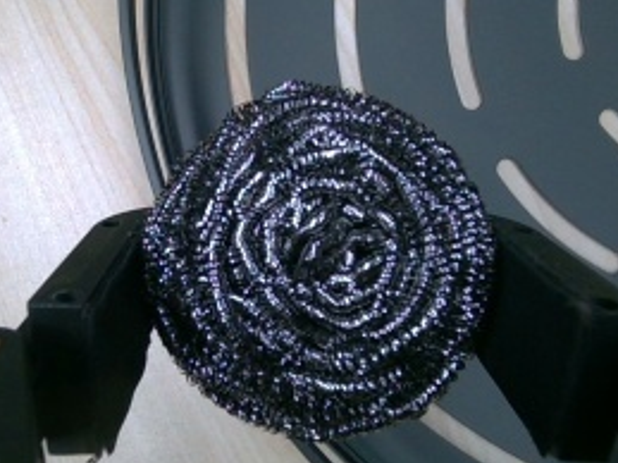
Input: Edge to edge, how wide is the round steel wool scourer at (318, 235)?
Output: 5.3 centimeters
